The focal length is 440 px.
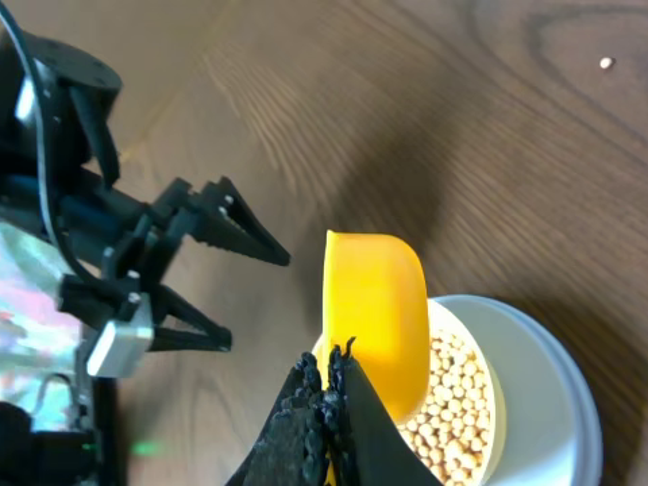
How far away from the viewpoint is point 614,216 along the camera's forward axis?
0.268 meters

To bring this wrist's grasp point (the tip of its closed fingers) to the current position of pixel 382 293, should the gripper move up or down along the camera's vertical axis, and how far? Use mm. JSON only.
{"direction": "up", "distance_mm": 20}

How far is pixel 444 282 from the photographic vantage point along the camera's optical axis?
1.074 feet

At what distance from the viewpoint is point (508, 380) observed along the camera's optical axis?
23.6 centimetres

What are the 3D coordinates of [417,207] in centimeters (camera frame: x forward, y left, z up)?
(36.8, -7.8, 3.0)

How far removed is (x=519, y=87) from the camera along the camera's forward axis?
1.128 feet

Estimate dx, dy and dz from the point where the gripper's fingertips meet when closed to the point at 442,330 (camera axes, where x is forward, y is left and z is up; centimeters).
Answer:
(16.2, -7.1, -1.6)

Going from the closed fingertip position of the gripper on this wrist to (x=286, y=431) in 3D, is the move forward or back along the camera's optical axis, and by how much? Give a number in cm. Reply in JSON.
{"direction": "back", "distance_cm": 2.6}

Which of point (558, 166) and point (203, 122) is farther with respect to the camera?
point (203, 122)

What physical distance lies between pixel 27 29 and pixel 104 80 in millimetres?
607

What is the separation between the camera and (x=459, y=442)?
0.237m

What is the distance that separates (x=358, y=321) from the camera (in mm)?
121

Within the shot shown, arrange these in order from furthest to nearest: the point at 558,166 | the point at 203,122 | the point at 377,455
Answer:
the point at 203,122 > the point at 558,166 > the point at 377,455

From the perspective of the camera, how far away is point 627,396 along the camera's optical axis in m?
0.233

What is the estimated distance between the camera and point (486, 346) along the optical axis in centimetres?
24.9

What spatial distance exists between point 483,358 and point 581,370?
8.0cm

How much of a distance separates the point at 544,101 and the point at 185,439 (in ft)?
1.506

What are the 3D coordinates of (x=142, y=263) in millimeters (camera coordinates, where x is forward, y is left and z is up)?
(290, 122, -14)

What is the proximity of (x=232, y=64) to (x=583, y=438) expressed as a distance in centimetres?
69.0

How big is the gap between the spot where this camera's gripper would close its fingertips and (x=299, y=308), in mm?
324

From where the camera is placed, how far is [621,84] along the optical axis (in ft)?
0.962

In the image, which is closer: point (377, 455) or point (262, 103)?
point (377, 455)

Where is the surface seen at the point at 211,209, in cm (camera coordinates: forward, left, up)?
(28.7, 7.4, 2.2)

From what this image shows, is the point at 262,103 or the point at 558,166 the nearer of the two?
the point at 558,166

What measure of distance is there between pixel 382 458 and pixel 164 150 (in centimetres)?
79.7

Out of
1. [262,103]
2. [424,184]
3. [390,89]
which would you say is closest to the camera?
[424,184]

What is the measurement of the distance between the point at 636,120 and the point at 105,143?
340 millimetres
